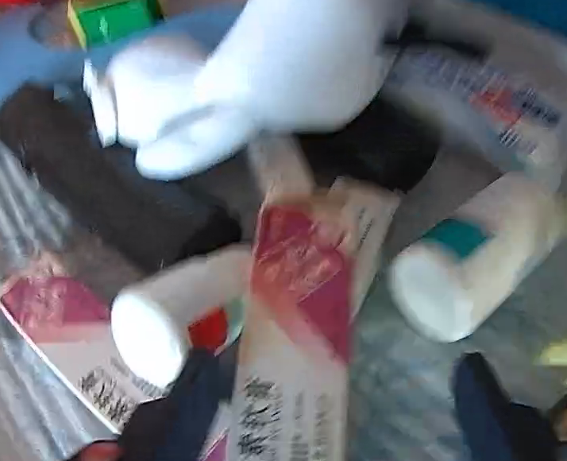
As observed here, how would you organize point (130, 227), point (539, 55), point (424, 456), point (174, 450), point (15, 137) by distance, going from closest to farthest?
1. point (174, 450)
2. point (424, 456)
3. point (130, 227)
4. point (15, 137)
5. point (539, 55)

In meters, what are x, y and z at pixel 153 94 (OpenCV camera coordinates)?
(-0.051, -0.052, 0.181)

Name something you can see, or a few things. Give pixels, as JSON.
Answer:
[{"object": "smooth white plastic bottle", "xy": [473, 265]}]

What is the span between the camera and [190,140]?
180mm

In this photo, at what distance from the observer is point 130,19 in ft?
0.824

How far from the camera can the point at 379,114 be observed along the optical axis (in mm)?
190

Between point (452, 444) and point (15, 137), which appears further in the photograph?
point (15, 137)

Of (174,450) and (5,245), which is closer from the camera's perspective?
(174,450)

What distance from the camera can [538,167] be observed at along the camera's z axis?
16.7 cm

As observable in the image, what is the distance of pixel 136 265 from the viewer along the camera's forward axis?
170mm

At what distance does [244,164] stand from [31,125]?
4.06 inches

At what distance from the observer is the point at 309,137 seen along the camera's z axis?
0.613ft

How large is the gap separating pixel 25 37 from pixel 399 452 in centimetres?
30.6

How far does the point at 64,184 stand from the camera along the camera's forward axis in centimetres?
18.1

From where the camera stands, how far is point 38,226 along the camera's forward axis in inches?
7.60

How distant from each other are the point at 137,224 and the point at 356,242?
0.258ft

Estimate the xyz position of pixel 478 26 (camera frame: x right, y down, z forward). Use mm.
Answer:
(113, -121, 254)

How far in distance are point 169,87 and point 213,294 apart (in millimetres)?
87
